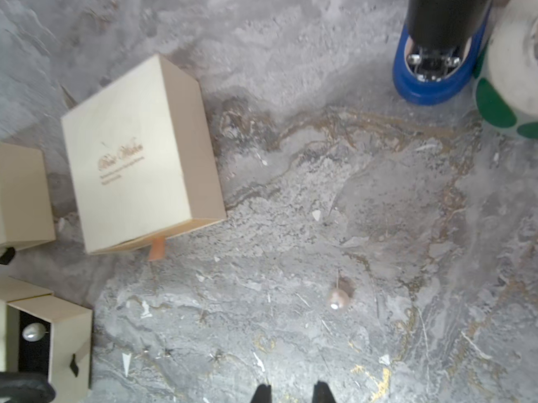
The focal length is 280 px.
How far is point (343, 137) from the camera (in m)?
0.162
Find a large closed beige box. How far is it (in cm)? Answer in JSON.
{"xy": [141, 155], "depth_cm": 17.1}
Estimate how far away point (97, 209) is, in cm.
18.7
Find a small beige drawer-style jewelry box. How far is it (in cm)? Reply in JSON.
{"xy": [69, 337], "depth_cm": 22.5}
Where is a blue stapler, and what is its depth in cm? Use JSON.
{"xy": [429, 79], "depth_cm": 13.7}
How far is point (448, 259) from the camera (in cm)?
14.6
